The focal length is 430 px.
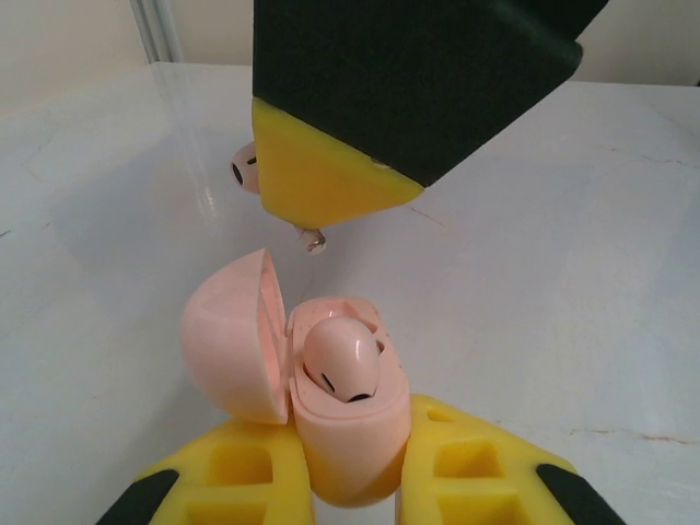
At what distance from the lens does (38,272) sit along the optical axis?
23.6cm

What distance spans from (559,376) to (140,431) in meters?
0.160

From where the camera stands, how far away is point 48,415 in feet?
0.539

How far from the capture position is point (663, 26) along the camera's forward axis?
18.06 inches

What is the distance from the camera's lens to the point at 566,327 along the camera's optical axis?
0.187 meters

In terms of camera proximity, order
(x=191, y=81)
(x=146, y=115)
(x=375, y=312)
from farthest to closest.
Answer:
1. (x=191, y=81)
2. (x=146, y=115)
3. (x=375, y=312)

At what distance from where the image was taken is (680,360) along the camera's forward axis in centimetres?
17.0

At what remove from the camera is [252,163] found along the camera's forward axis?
0.106m

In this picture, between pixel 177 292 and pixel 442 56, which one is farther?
pixel 177 292

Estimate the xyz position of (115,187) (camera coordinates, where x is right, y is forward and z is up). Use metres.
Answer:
(-0.174, 0.315, 0.053)

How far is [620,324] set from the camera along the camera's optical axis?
0.611 ft

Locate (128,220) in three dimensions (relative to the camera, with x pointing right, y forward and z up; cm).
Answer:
(-14.4, 27.7, 2.6)

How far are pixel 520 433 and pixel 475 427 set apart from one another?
9.1 cm

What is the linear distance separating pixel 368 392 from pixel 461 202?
0.733ft

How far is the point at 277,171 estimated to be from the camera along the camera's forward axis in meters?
0.086

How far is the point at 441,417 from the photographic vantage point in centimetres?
7.7

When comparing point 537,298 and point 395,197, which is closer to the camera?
point 395,197

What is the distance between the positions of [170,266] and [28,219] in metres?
0.128

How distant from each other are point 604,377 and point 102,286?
23.9 centimetres

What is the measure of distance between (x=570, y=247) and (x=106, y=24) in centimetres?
66.3

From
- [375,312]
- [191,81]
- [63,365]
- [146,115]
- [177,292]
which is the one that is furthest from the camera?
[191,81]

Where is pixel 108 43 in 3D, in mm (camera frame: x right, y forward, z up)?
(-340, 598, 305)

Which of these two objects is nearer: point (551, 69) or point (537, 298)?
point (551, 69)
